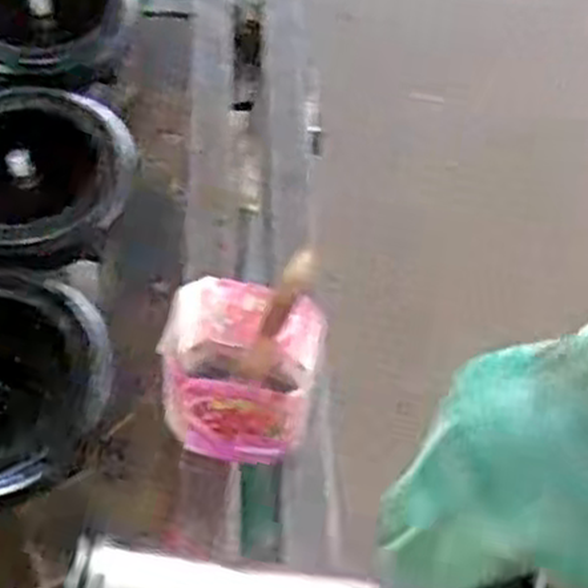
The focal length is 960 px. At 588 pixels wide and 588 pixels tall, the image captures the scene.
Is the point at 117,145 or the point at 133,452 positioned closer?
the point at 117,145

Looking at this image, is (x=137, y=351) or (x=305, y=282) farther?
(x=137, y=351)

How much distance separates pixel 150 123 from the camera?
2.503ft

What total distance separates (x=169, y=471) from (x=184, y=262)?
5.76 inches

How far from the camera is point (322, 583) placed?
1.497 ft

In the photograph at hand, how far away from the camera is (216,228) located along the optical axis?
72.4cm

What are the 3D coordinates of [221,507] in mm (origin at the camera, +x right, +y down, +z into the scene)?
(-46, 135, 624)

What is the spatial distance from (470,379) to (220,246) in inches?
13.85

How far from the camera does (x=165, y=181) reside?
72.2cm

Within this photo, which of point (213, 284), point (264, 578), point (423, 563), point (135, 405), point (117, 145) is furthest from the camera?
point (135, 405)

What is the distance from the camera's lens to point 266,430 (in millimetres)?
574

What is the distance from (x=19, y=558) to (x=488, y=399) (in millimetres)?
327

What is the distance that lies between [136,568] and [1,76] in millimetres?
300

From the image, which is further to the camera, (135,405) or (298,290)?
(135,405)

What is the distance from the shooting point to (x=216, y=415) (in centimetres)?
57.2

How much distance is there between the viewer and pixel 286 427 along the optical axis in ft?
1.874

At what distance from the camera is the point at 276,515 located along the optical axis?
0.636 m

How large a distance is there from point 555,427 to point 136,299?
393 mm

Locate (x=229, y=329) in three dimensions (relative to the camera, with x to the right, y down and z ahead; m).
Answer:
(-0.042, 0.022, 0.619)

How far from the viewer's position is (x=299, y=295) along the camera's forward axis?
1.890 ft

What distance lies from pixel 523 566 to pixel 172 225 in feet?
1.320

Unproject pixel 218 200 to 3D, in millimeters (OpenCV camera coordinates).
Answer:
(-60, -75, 763)

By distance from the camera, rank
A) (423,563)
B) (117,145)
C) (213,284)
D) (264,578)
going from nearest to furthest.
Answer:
(423,563), (264,578), (117,145), (213,284)
